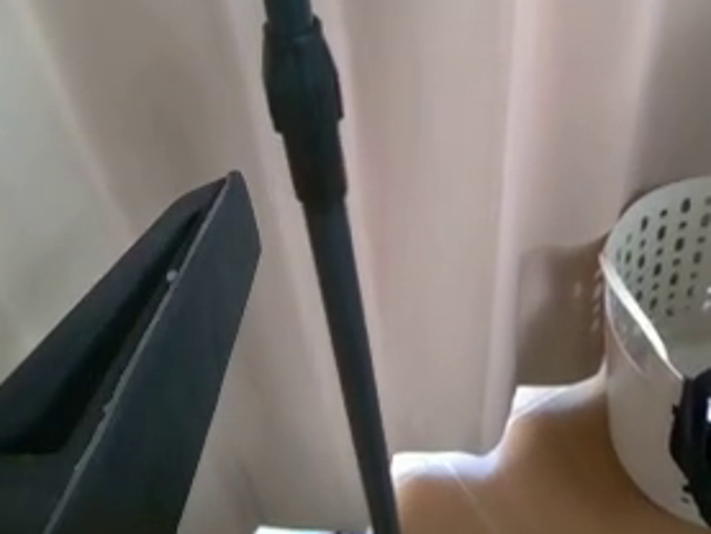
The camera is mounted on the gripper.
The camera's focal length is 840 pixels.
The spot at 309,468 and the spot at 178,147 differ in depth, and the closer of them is the spot at 178,147.
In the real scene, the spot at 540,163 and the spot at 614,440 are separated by 17.6 inches, point to point.
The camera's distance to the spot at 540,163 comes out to 35.1 inches.
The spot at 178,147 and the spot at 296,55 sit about 11.9 inches from each other.
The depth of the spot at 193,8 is 21.7 inches.
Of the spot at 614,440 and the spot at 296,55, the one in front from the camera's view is the spot at 296,55.
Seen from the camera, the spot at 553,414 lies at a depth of 47.4 inches.
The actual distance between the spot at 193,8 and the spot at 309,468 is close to 22.6 inches.
